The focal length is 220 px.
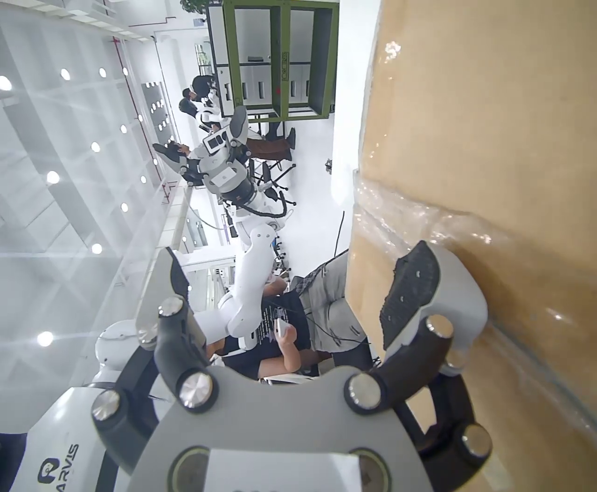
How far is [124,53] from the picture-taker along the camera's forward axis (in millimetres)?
4771

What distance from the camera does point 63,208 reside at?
3.601m

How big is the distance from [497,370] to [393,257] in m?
0.067

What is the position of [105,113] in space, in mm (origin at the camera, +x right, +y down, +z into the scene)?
(-4092, -2754, 4627)

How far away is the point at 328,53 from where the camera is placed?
133.1 centimetres

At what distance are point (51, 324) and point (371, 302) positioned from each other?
469.1 centimetres

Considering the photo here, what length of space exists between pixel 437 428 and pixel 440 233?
6.9 centimetres

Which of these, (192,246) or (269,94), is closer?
(269,94)

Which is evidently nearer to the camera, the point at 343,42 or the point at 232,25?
the point at 343,42

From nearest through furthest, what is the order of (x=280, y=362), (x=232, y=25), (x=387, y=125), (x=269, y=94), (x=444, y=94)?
(x=444, y=94), (x=387, y=125), (x=280, y=362), (x=232, y=25), (x=269, y=94)

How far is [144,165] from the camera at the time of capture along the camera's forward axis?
5.642m

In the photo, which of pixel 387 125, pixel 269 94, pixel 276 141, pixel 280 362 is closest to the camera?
pixel 387 125

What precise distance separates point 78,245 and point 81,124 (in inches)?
94.45

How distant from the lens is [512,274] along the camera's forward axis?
66mm

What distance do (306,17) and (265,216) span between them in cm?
165.3

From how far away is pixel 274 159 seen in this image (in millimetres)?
2984

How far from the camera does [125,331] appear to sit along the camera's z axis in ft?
1.555

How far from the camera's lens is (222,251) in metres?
5.544

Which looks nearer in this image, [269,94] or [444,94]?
[444,94]

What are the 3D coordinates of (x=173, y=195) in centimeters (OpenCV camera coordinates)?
(-327.9, -117.4, 611.0)

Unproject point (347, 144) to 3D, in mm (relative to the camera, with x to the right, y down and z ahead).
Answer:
(123, -205, 479)

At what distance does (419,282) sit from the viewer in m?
0.076

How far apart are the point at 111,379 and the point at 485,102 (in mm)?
614
